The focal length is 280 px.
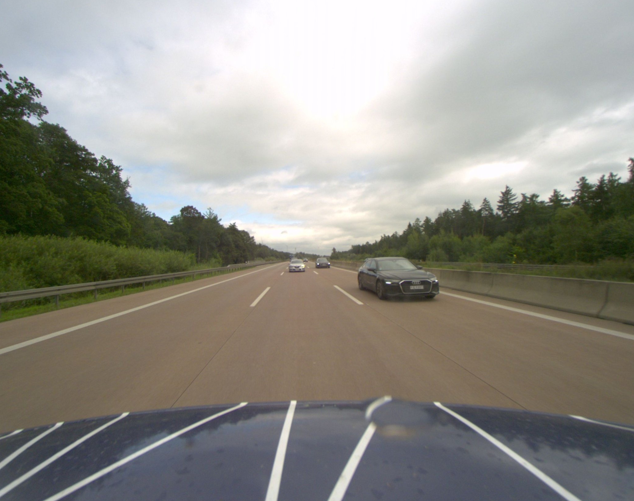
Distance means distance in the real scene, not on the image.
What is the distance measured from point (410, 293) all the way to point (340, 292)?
9.62 feet

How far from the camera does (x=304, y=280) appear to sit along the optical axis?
19.4 m

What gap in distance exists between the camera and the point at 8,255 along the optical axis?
45.3ft

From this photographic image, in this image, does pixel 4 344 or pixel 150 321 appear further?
pixel 150 321

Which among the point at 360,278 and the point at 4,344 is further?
the point at 360,278

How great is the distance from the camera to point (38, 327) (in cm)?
694

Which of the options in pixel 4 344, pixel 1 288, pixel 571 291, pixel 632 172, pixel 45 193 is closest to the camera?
pixel 4 344

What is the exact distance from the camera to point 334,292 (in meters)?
12.9

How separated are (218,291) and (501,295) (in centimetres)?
1230

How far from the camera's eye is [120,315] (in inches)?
332

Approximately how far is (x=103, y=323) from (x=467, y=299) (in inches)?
462

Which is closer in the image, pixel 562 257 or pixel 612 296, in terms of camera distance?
pixel 612 296

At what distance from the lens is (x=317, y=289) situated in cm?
1396

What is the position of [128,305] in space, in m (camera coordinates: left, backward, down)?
(7.43, -10.27, 2.18)

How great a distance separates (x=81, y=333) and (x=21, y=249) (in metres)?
13.5

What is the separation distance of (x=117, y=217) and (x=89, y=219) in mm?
4833

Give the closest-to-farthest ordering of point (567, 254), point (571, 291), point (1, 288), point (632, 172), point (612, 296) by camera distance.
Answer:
point (612, 296), point (571, 291), point (1, 288), point (567, 254), point (632, 172)

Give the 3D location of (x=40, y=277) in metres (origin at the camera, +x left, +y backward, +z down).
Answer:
(14.80, -13.61, 1.42)

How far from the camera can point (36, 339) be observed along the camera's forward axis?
5.77m

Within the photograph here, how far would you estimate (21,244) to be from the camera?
15.1m

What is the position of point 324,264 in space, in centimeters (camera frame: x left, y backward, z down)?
(-80, -4459, 235)

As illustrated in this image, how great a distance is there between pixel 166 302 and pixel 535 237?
64.9 meters

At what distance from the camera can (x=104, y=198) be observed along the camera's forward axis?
123ft
